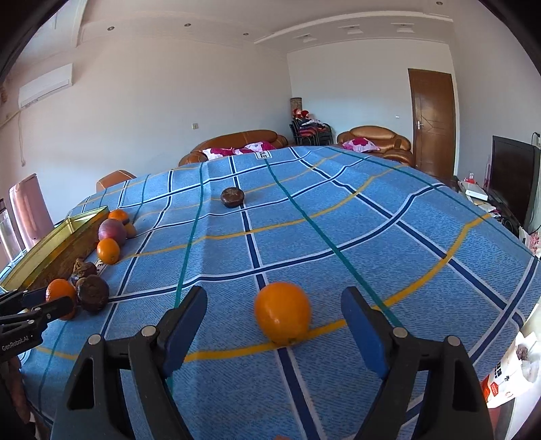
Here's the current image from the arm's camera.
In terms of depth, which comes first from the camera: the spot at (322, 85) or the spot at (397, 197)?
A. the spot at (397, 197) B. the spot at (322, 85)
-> A
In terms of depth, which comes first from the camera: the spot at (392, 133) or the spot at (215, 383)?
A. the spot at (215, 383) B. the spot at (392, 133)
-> A
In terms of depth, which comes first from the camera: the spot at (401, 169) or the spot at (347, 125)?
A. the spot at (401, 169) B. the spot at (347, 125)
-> A
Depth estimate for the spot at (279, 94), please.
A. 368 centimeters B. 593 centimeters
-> A
